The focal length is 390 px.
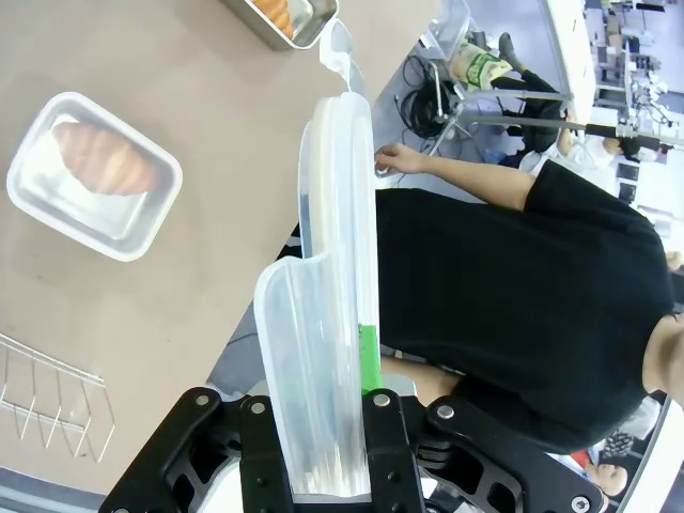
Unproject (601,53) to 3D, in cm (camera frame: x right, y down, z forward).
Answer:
(314.6, -255.9, 346.6)

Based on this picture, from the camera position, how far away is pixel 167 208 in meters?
0.41

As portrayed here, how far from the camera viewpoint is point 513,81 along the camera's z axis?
6.113 feet

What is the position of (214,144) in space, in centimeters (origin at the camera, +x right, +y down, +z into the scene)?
(-17.3, -16.2, 49.1)

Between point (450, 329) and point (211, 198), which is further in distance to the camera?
point (450, 329)

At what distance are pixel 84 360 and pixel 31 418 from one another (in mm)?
126

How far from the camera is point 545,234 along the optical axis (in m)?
0.56

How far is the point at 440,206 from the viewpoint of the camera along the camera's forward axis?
26.76 inches

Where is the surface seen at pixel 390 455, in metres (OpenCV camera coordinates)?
(0.011, 0.045, 0.083)

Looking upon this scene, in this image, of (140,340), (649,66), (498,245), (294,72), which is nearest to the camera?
(140,340)

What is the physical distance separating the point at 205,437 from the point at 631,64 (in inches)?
206.90

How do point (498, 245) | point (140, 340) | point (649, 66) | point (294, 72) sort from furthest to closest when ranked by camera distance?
point (649, 66)
point (498, 245)
point (294, 72)
point (140, 340)

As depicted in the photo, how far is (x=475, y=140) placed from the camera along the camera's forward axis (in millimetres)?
2478

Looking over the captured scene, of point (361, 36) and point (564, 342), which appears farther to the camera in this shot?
point (361, 36)

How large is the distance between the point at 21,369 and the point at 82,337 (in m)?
0.10

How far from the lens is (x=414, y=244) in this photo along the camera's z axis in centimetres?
67.6

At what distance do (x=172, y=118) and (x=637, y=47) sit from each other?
204.73 inches

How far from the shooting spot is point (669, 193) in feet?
9.99

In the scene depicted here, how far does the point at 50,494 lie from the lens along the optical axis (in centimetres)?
109.1

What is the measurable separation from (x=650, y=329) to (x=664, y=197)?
4081 millimetres

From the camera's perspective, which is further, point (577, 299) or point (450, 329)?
point (450, 329)

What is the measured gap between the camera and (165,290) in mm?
491

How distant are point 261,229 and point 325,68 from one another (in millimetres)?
282
